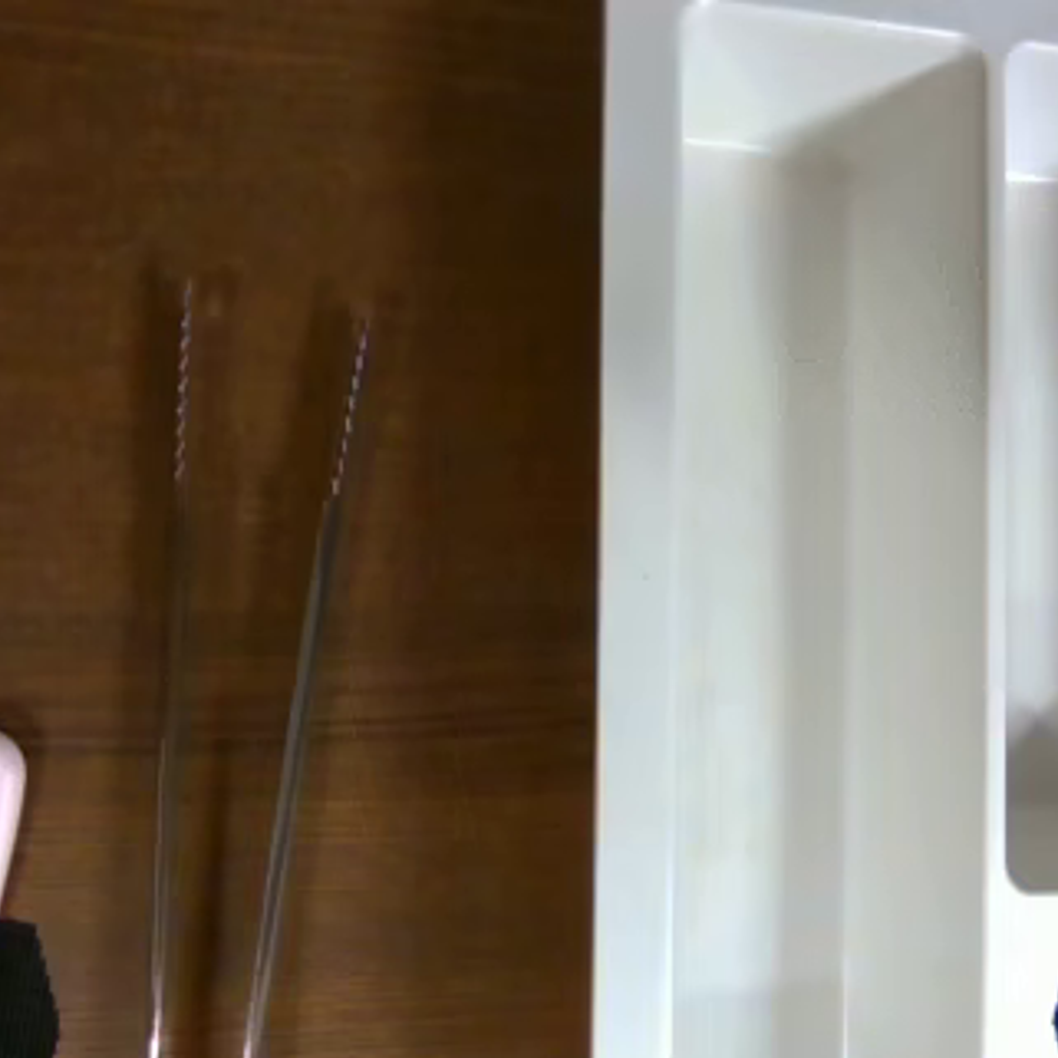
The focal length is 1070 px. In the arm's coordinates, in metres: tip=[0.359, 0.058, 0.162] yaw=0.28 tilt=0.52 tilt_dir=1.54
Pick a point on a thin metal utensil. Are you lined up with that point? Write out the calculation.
Thin metal utensil: at (331, 512)
Going straight down, the gripper lands at: (436, 761)
Offset right in the picture ~ -0.027 m
Offset up in the picture ~ 0.061 m
Picture right, in the arm's axes = (cos(yaw), sin(yaw)) = (cos(0.28), sin(0.28)) = (0.961, 0.276)
Picture up, in the arm's axes = (-sin(yaw), cos(yaw)) = (-0.276, 0.961)
Move = offset right * picture right + offset up * picture up = -0.027 * (0.961, 0.276) + 0.061 * (-0.276, 0.961) = (-0.043, 0.051) m
New position = tip + move = (0.359, 0.058) + (-0.043, 0.051) = (0.316, 0.109) m
Length of the move = sqrt((-0.043)**2 + 0.051**2) = 0.067 m
Lined up (within 0.02 m)? 0.067 >= 0.02, so no
